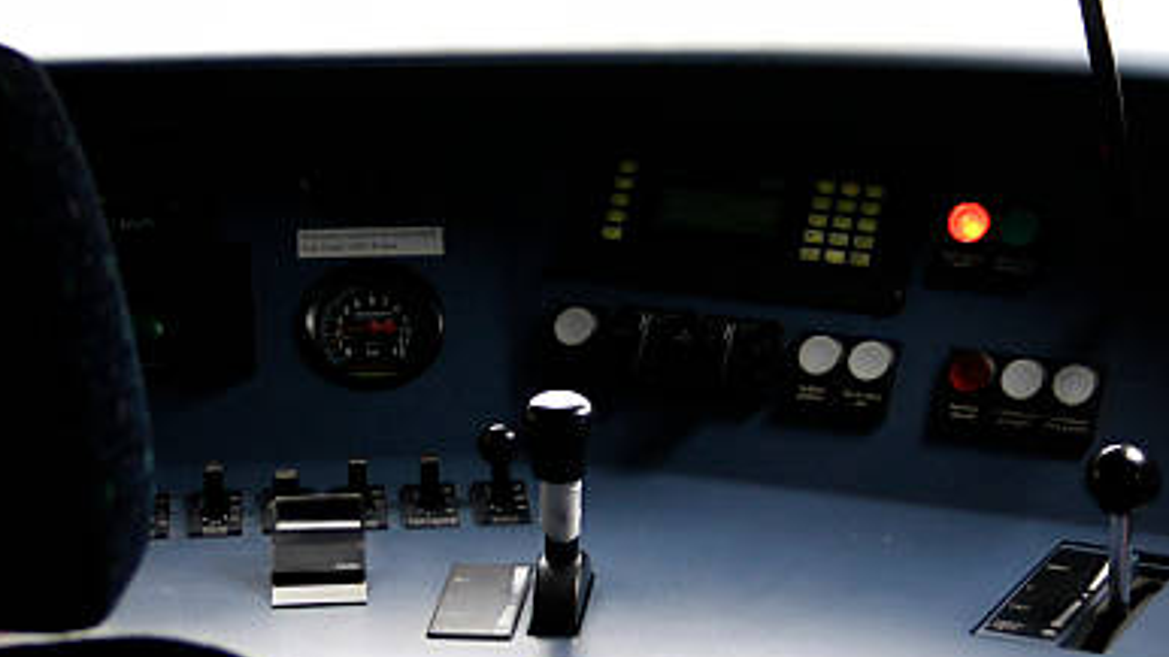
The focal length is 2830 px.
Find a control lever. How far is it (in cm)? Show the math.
Pixel: (558, 510)
Endpoints: (558, 389), (561, 634)
Size in pixels = √((561 - 558)² + (634 - 389)²) = 245 px
Actual size ≈ 15.9 cm
Depth = focal length · actual size / size in pixels = 2830 · 15.9 / 245 = 183.7 cm
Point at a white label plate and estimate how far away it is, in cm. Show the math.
Pixel: (370, 243)
Endpoints: (298, 246), (443, 240)
Size in pixels = √((443 - 298)² + (246 - 240)²) = 145 px
Actual size ≈ 10.9 cm
Depth = focal length · actual size / size in pixels = 2830 · 10.9 / 145 = 212.7 cm
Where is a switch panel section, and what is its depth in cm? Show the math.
Pixel: (661, 352)
Endpoints: (543, 340), (779, 364)
Size in pixels = √((779 - 543)² + (364 - 340)²) = 237 px
Actual size ≈ 17.6 cm
Depth = focal length · actual size / size in pixels = 2830 · 17.6 / 237 = 210.2 cm
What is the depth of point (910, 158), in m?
2.084
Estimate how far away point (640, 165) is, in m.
2.140
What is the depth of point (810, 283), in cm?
208.6
